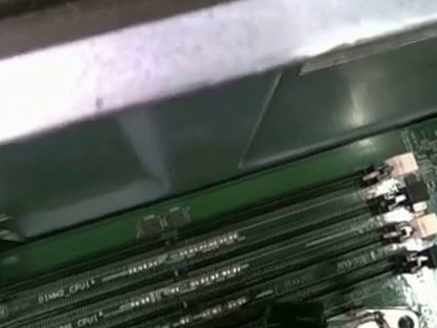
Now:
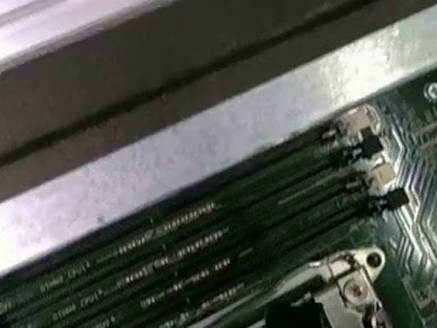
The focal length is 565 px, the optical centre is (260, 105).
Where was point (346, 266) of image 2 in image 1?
[374, 326]
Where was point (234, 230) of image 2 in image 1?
[255, 267]
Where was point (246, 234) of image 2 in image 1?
[267, 274]
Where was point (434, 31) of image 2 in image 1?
out of view
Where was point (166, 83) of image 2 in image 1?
out of view
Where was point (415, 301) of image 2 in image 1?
out of view
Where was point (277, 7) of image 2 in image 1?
out of view
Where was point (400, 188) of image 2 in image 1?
out of view
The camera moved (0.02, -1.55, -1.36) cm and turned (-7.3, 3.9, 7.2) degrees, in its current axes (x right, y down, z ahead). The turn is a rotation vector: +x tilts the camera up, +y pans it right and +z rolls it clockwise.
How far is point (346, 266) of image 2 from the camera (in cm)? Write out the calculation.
Match in image 1: (374, 326)
Lens distortion: small
Corrected for the turn = (374, 326) rotated by (7.3, -3.9, -7.2) degrees = (352, 232)
Shift in y = 232 - 266 = -34 px
Pixels from centre = 232 - 105 = 127 px
Depth = (focal length * move down - pixels from centre * move ahead) / shift = (565 * (-1.55) - 127 * (-1.36)) / (-34) = (-875.75 - (-172.72)) / (-34) = -703.03 / (-34) = 20.7 cm
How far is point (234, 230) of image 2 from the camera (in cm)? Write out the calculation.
Match in image 1: (255, 267)
Lens distortion: small
Corrected for the turn = (255, 267) rotated by (7.3, -3.9, -7.2) degrees = (233, 194)
Shift in y = 194 - 230 = -36 px
Pixels from centre = 194 - 105 = 89 px
Depth = (focal length * move down - pixels from centre * move ahead) / shift = (565 * (-1.55) - 89 * (-1.36)) / (-36) = (-875.75 - (-121.04)) / (-36) = -754.71 / (-36) = 21.0 cm
